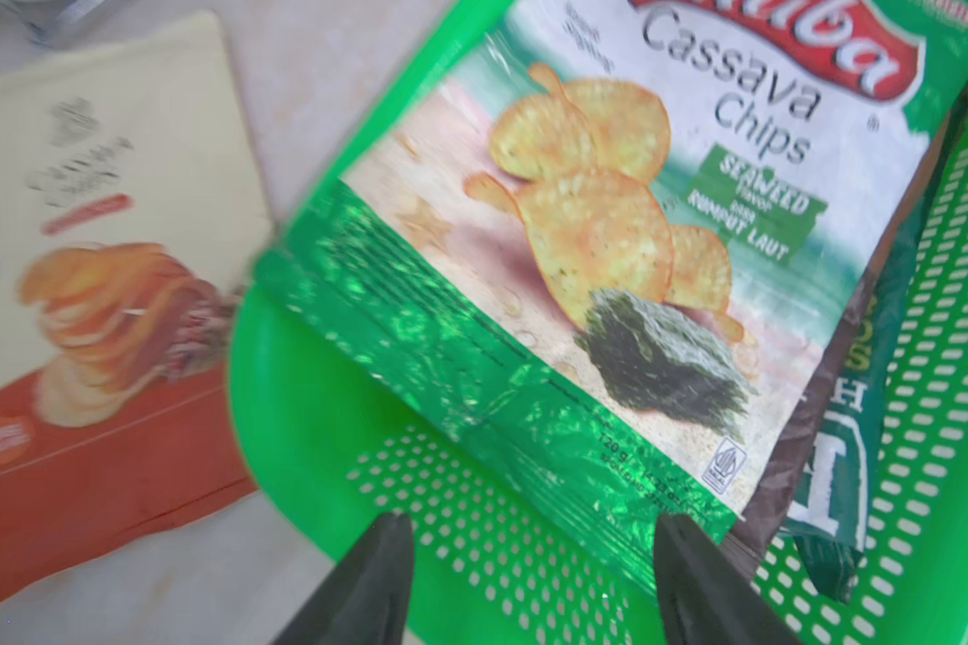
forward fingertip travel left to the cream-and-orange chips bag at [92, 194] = 0.184 meters
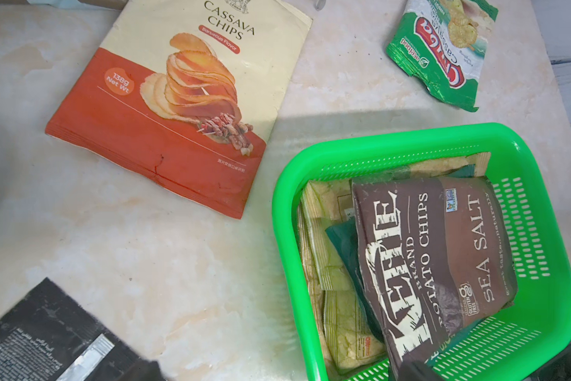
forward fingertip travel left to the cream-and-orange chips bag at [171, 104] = 0.233 meters
